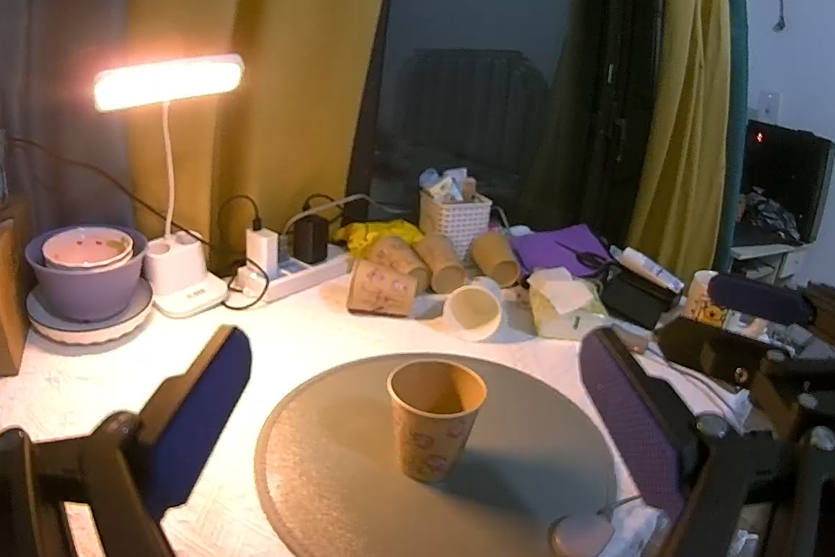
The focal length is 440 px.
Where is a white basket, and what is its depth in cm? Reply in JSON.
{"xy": [460, 220], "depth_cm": 72.0}
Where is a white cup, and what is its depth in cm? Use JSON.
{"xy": [472, 311], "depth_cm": 53.1}
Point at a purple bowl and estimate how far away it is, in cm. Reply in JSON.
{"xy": [89, 295], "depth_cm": 37.8}
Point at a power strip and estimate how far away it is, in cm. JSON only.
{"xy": [297, 275], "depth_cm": 60.0}
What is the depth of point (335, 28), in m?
0.568
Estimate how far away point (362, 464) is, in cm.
31.4
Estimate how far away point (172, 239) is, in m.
0.525
